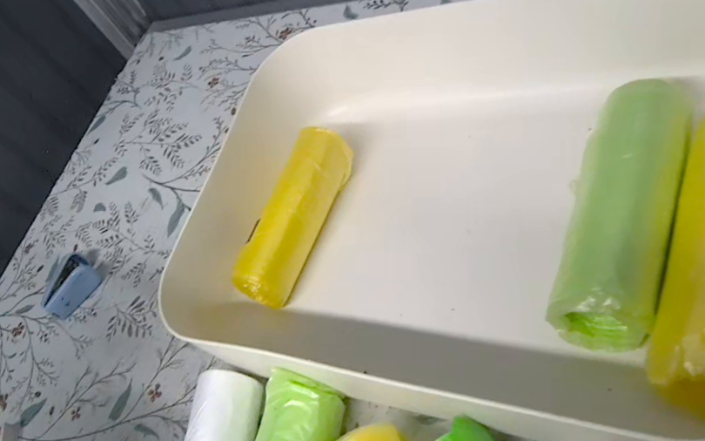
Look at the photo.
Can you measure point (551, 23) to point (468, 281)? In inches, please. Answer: 6.4 inches
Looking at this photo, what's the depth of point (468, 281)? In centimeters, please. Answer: 38.5 centimeters
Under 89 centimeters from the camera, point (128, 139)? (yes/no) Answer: Yes
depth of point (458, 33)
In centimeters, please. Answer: 42.6 centimeters
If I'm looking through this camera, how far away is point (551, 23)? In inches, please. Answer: 15.6 inches
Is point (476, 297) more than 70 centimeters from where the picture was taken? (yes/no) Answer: No
